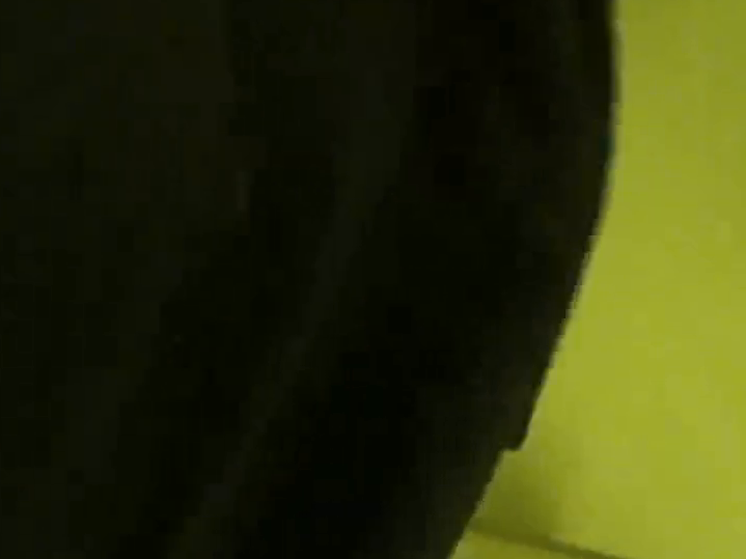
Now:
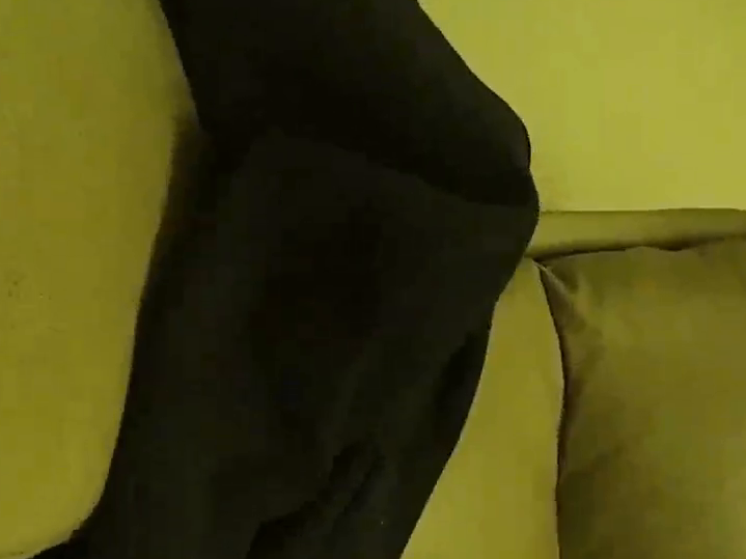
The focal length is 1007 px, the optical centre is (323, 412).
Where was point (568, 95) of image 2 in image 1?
[613, 387]
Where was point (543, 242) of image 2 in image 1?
out of view
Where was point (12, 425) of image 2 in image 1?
out of view
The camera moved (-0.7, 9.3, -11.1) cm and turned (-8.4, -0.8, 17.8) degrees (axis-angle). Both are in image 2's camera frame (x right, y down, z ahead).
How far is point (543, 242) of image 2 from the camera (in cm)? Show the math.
Same point in image 1: out of view, so can't triangulate
Depth by eye ≈ 72.7 cm
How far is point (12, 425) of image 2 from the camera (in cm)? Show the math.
Same point in image 1: out of view, so can't triangulate
Depth by eye ≈ 21.4 cm
